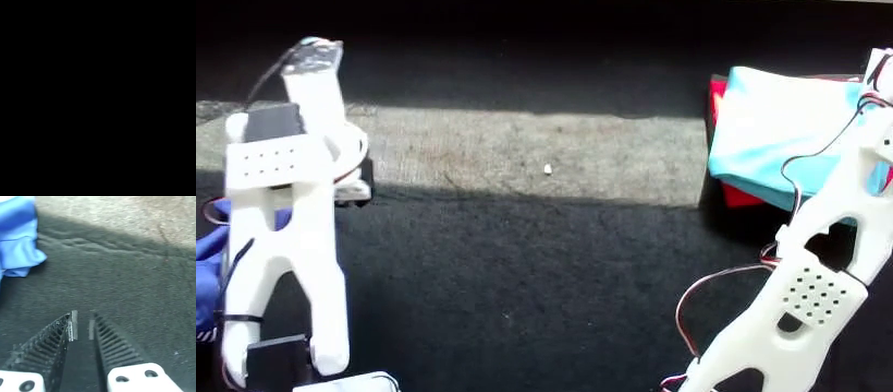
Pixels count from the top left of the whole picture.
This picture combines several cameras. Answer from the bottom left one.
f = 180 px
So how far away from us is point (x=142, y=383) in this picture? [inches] Somewhere near 2.9 in.
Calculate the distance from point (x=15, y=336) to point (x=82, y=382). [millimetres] roughly 104 mm
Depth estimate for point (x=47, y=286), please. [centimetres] 22.3 cm.
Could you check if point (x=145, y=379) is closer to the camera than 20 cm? yes
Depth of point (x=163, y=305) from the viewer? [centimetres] Roughly 22.4 cm from the viewpoint.
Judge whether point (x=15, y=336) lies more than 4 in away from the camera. yes
